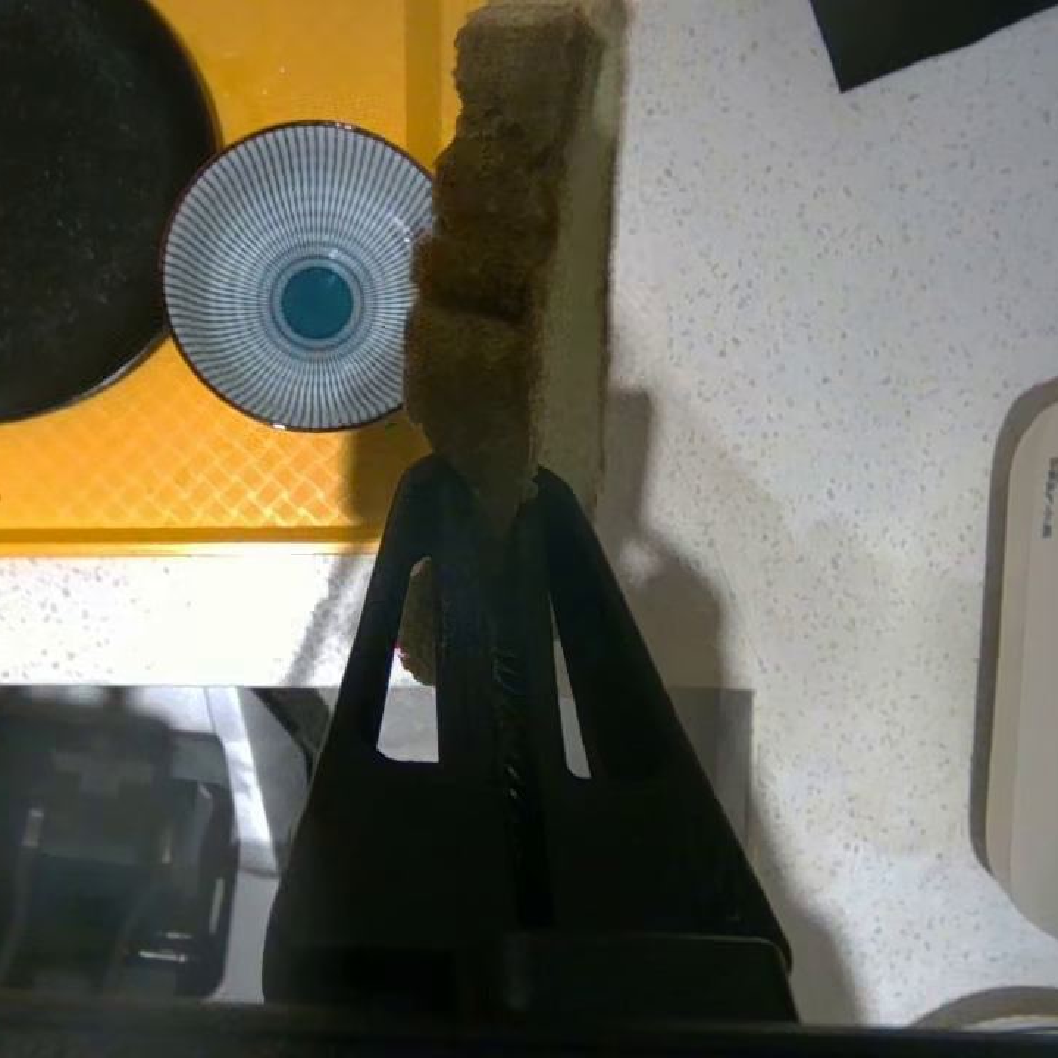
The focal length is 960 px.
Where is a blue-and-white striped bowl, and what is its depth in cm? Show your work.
Position in the image: (303, 210)
Edge pixels: (266, 422), (315, 123)
Size in pixels = sqrt((315 - 266)^2 + (422 - 123)^2) = 303 px
True size ≈ 11.4 cm
Depth = focal length * true size / size in pixels = 960 * 11.4 / 303 = 36.1 cm
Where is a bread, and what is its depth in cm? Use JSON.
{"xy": [506, 328], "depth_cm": 9.6}
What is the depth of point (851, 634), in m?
0.445
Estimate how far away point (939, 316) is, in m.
0.438
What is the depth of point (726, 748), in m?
0.449
